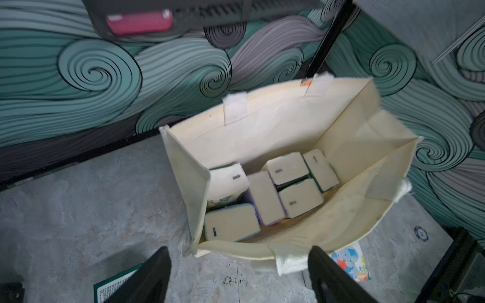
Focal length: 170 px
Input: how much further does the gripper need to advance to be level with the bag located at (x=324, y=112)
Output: 268 mm
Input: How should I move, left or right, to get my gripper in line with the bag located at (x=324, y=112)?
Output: right
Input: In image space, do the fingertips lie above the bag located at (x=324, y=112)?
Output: no
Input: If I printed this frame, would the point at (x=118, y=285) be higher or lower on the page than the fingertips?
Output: lower
